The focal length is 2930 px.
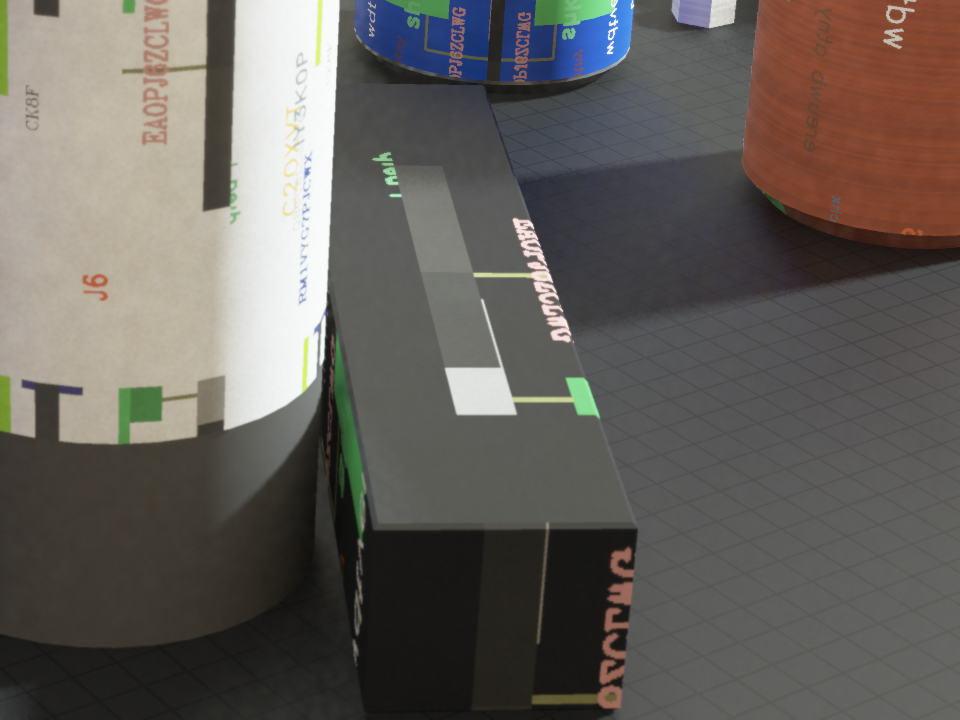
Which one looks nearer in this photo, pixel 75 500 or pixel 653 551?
pixel 75 500

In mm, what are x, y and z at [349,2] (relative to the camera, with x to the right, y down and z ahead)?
(-36, -100, 818)

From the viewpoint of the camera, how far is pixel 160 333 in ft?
1.59

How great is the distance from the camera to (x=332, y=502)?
0.55 m

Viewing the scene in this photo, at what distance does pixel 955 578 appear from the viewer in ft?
1.80

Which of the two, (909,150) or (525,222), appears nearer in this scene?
(525,222)

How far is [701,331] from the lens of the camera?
639mm

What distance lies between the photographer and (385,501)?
19.11 inches

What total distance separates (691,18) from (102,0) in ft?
1.25

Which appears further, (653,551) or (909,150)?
(909,150)

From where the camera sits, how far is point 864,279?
26.36 inches

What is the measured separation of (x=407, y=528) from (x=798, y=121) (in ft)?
0.77

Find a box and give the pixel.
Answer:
(461, 426)

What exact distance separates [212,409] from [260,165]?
43mm

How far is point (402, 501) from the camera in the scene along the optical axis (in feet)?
1.59

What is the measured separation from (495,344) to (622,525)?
6.8 centimetres

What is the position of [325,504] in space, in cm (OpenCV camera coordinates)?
(-2.9, 2.8, 55.9)

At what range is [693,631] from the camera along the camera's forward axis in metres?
0.53
